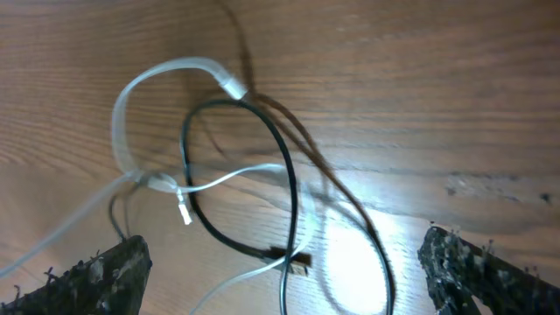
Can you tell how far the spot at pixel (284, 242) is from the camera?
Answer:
9.8 in
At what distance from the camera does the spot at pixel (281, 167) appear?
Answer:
9.0 in
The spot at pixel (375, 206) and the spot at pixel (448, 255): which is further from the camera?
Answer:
the spot at pixel (375, 206)
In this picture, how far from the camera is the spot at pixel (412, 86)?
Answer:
6.8 in
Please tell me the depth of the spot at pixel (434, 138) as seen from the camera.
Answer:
6.9 in
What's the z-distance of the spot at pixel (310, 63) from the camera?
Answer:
7.7 in
